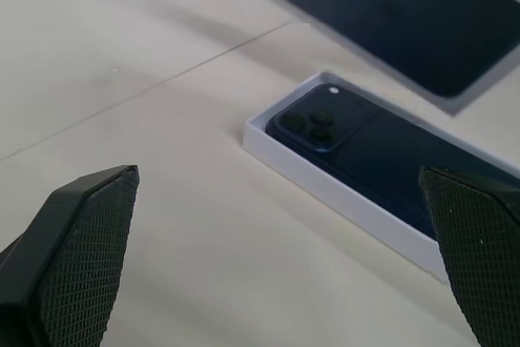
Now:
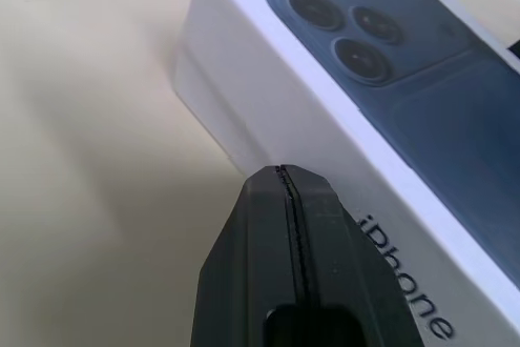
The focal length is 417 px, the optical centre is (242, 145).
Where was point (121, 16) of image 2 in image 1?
[202, 107]
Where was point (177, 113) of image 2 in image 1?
[253, 154]
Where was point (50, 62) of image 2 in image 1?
[183, 143]
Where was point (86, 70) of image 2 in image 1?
[201, 143]
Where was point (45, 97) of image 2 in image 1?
[190, 161]
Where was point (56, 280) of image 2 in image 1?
[235, 238]
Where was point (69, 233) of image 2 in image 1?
[232, 219]
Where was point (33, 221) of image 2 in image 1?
[214, 217]
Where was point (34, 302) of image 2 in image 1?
[231, 248]
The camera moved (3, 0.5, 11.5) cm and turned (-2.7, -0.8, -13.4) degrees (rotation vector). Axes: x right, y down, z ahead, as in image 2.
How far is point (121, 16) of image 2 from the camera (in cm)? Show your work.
In image 1: (202, 107)
Lens distortion: small
Without the rotation = (202, 107) rotated by (2.7, 0.8, 13.4) degrees = (220, 80)
Disparity in x = 220 - 121 = 99 px
Pixels from centre = 220 - 242 = -22 px
Depth = (focal length · move right - pixels from centre · move ahead) / disparity = (417 · 3 - (-22) · 11.5) / 99 = (1251 - (-253)) / 99 = 1504 / 99 = 15.2 cm
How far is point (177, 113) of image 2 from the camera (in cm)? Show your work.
In image 1: (253, 154)
Lens distortion: small
Without the rotation = (253, 154) rotated by (2.7, 0.8, 13.4) degrees = (259, 138)
Disparity in x = 259 - 177 = 82 px
Pixels from centre = 259 - 242 = 17 px
Depth = (focal length · move right - pixels from centre · move ahead) / disparity = (417 · 3 - 17 · 11.5) / 82 = (1251 - 195.5) / 82 = 1055.5 / 82 = 12.9 cm
